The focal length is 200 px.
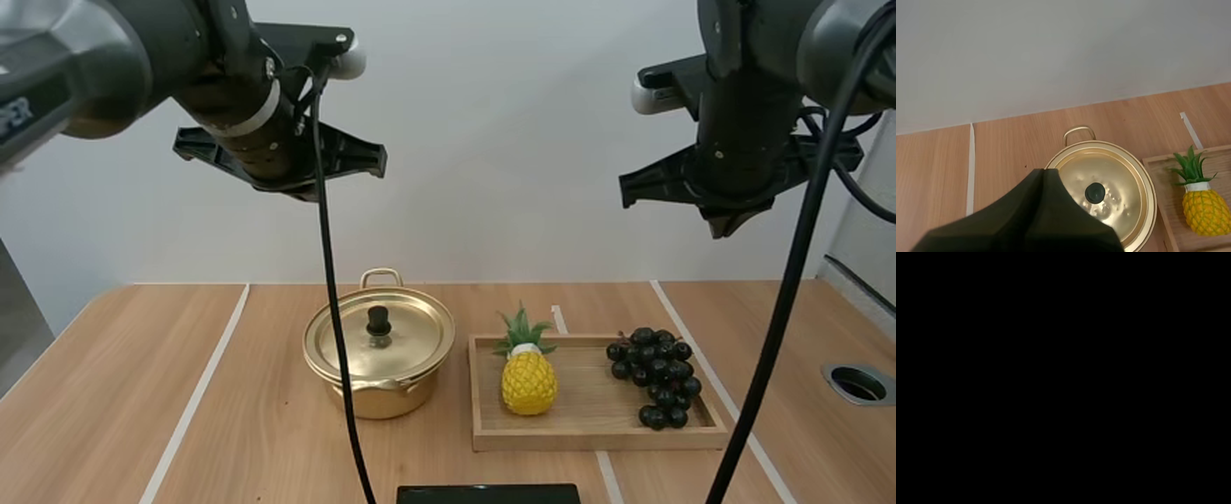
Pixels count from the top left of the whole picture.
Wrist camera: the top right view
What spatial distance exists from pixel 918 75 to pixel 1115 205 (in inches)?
13.86

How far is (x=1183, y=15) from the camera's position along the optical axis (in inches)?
11.72

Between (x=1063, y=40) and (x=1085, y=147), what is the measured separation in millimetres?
167

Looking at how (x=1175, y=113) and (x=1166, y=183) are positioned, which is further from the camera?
(x=1175, y=113)

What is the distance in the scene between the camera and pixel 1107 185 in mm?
300

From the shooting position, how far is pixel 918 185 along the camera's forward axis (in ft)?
1.271

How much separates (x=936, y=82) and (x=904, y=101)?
0.083 m

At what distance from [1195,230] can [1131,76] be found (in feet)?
0.918

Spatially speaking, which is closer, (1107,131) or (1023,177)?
(1023,177)

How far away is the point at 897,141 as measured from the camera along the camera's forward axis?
435 millimetres

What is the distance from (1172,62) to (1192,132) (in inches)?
5.90

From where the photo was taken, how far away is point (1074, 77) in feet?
1.236

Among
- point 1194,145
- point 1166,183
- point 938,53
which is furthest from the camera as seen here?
point 1194,145

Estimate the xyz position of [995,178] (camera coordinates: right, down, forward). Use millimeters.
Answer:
(-137, 101, 389)

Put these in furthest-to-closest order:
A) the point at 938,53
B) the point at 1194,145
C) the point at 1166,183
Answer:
the point at 1194,145, the point at 1166,183, the point at 938,53

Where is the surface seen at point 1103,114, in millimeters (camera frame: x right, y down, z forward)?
(81, -25, 450)

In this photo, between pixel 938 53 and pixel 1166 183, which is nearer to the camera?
pixel 938 53

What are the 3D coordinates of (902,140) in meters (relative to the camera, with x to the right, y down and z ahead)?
(-0.356, 0.032, 0.436)

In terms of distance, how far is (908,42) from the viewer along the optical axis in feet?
0.853

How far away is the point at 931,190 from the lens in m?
0.381

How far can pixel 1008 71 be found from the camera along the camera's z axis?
13.14 inches

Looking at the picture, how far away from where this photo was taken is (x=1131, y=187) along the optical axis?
301mm

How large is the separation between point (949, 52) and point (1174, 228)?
43.7cm
